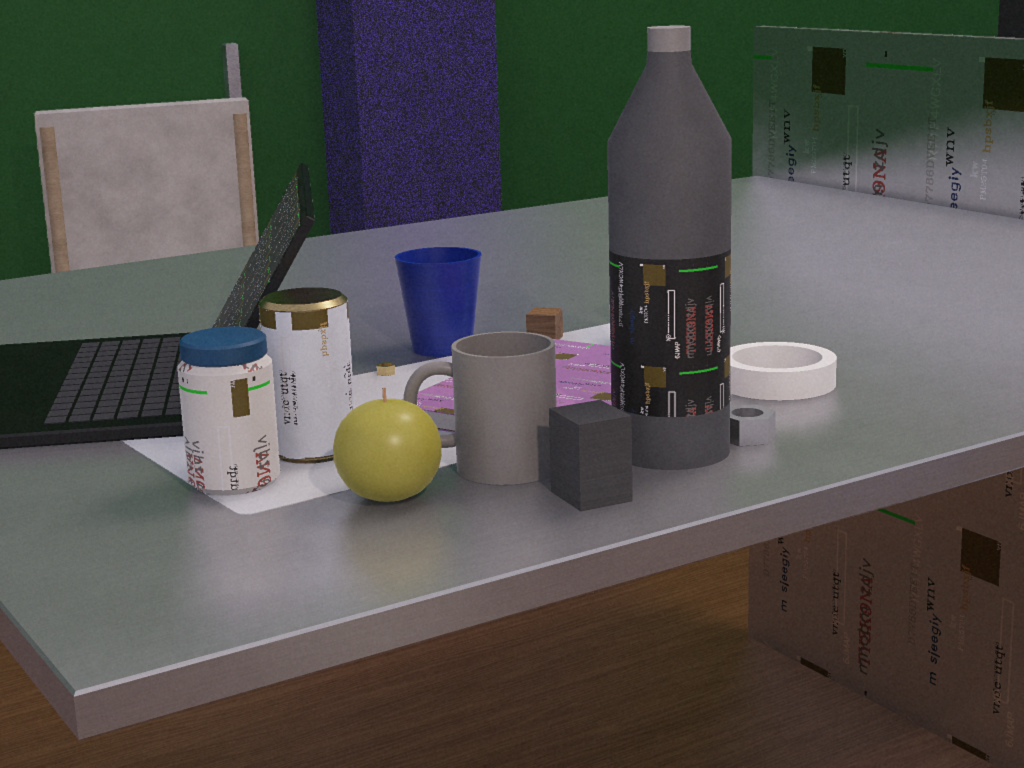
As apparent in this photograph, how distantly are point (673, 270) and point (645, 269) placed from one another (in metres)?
0.02

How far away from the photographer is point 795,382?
1.31 m

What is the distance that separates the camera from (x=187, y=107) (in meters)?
3.21

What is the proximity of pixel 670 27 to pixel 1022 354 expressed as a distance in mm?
521

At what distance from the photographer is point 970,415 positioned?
49.62 inches

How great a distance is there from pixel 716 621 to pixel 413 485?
1760mm

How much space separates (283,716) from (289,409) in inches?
55.19

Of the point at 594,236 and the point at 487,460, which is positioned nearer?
the point at 487,460

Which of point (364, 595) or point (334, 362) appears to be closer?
point (364, 595)

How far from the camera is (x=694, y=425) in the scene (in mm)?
1150

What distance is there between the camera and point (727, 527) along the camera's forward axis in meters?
1.07

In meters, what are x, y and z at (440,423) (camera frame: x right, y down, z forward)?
(-0.057, 0.031, 1.265)

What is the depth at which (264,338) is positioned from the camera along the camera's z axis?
3.696 feet

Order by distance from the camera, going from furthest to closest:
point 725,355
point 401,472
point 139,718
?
point 725,355
point 401,472
point 139,718

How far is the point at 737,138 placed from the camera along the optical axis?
4.29m

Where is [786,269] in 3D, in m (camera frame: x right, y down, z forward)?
(0.311, -0.130, 1.809)

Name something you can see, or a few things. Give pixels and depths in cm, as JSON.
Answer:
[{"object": "block", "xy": [591, 454], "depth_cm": 107.4}, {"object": "bottle", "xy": [671, 262], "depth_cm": 111.5}]

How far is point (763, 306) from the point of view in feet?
5.38
